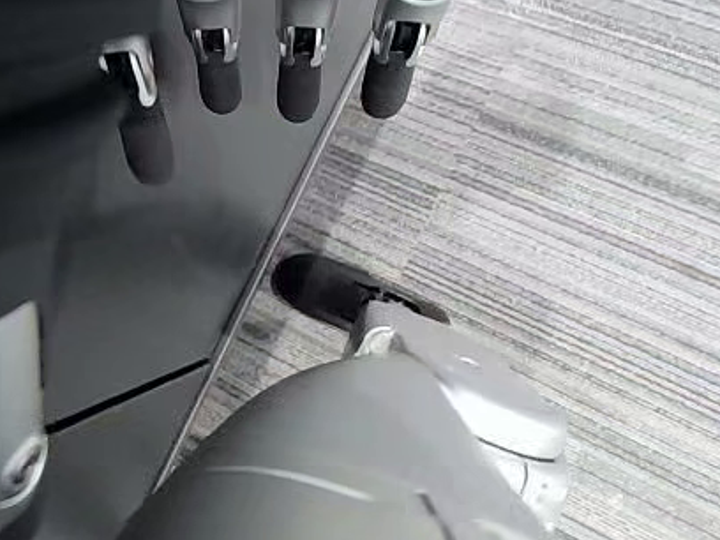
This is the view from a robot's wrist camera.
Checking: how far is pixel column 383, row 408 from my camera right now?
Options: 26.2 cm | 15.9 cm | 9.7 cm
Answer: 15.9 cm
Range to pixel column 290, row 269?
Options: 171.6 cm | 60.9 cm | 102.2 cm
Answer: 60.9 cm
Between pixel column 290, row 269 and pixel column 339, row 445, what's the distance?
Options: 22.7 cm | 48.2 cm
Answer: 48.2 cm
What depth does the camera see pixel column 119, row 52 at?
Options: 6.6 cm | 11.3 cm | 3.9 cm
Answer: 11.3 cm
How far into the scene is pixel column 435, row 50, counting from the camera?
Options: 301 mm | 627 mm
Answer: 627 mm
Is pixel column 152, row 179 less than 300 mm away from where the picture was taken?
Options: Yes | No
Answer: Yes
